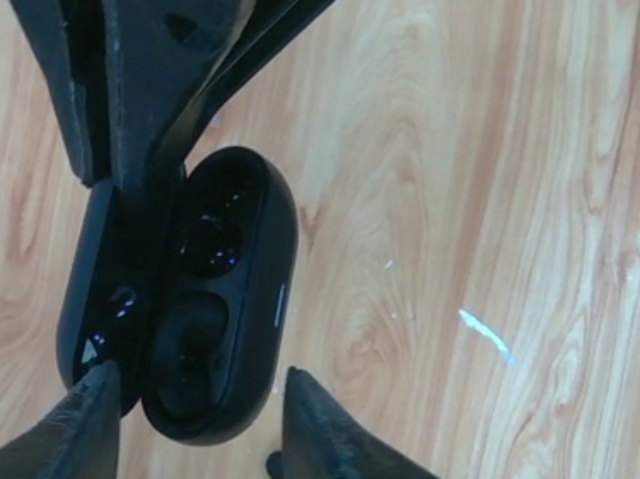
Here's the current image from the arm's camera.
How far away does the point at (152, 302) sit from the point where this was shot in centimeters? 15.6
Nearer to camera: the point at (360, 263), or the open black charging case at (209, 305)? open black charging case at (209, 305)
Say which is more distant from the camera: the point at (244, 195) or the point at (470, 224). point at (470, 224)
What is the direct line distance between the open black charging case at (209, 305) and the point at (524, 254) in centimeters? 23.8
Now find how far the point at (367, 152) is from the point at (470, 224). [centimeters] 6.1
